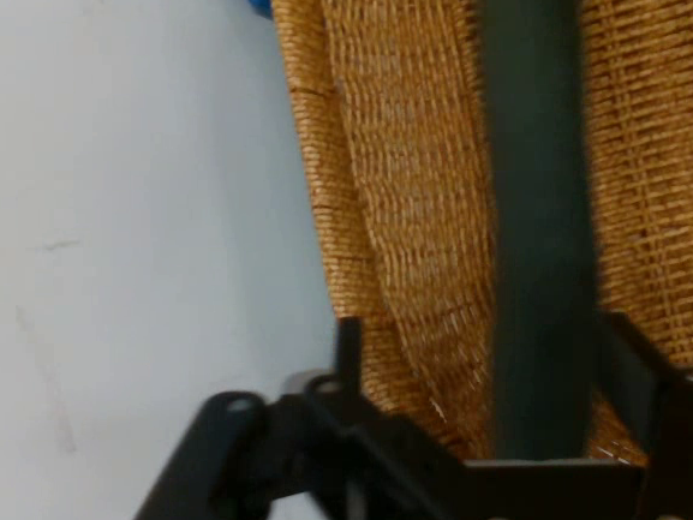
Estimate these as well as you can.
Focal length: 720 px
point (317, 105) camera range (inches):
11.0
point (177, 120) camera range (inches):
16.5
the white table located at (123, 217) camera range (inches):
15.3
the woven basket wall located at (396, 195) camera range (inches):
11.4
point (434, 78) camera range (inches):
11.6
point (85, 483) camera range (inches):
13.2
